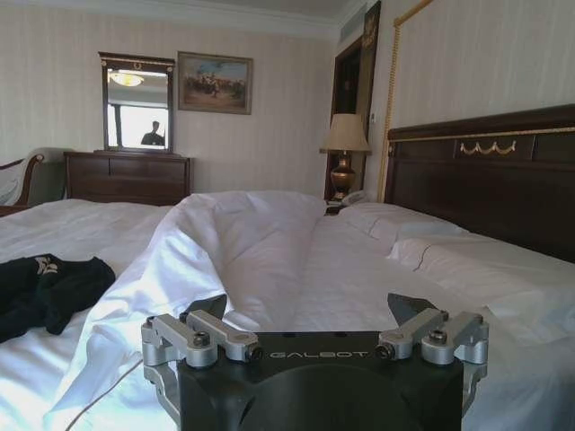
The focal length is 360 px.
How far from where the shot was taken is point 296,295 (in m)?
0.84

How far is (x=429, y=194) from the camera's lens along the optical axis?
203.4 centimetres

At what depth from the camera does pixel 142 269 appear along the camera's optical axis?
0.56 m

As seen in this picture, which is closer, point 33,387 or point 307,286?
point 33,387

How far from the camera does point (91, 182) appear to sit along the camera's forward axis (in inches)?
132.92

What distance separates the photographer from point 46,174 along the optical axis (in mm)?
3228

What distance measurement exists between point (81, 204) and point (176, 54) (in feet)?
8.00

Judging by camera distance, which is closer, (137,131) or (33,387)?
(33,387)

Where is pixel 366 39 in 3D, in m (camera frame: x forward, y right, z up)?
(3.074, 0.676, 1.571)

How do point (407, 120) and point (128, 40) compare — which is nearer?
point (407, 120)

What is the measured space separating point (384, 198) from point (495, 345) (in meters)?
1.83

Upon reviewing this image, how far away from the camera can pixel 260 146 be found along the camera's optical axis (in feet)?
13.33

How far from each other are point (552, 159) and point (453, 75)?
85.0 cm

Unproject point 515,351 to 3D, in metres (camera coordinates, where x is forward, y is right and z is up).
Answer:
(0.748, 0.483, -0.281)

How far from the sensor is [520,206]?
1.41 m

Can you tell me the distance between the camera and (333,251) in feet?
4.91

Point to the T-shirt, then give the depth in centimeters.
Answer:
[45,292], 68.8 centimeters

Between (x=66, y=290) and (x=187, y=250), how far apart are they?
0.38 metres
